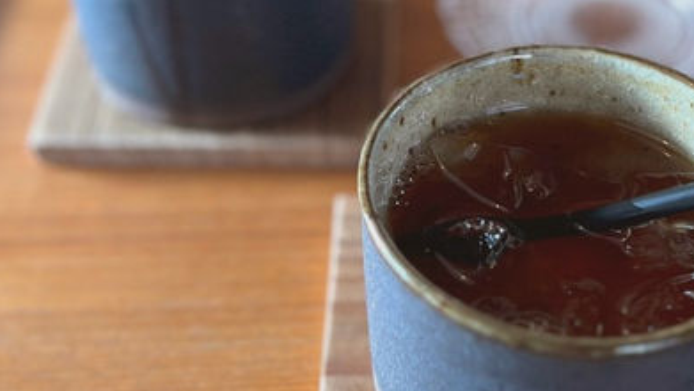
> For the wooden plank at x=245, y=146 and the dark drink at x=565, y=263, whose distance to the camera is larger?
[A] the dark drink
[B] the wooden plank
[B] the wooden plank
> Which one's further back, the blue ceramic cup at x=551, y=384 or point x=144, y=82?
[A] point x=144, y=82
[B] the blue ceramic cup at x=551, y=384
[A] point x=144, y=82
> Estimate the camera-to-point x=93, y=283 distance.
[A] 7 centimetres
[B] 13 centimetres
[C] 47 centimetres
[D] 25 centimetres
[C] 47 centimetres
